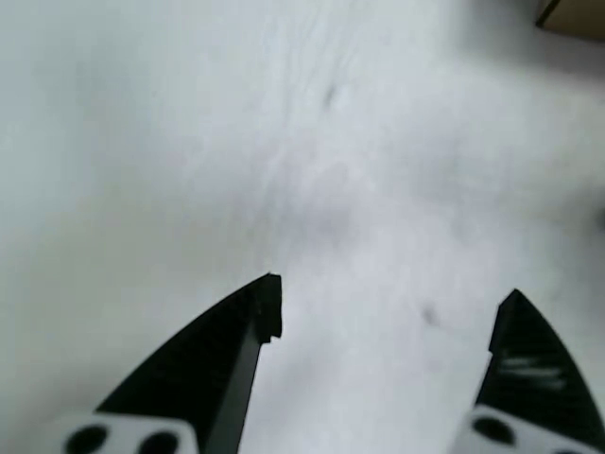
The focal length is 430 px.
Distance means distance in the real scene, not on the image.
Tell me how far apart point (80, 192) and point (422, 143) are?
0.522 feet

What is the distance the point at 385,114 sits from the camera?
7.72 inches

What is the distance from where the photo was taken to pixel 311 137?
197 mm

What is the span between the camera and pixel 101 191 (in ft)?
0.66

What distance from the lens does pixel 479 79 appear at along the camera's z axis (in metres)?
0.20

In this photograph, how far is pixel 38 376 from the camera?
187 mm

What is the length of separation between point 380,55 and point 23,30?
18.2cm

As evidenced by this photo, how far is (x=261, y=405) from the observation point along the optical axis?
7.02 inches

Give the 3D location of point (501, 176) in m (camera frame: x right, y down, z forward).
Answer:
(0.087, -0.021, 0.188)

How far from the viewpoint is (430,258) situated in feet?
0.60

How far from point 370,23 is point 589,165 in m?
0.12

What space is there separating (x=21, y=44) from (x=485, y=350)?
0.867 ft

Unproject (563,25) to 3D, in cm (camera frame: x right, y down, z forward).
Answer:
(11.8, -9.0, 19.2)

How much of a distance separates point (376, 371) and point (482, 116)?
4.78 inches

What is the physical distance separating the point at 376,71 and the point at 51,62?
0.16 metres

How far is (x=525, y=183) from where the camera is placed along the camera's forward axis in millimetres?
187

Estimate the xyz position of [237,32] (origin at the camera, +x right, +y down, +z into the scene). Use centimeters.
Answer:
(-3.2, -9.4, 20.9)

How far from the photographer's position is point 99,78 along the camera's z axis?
210mm
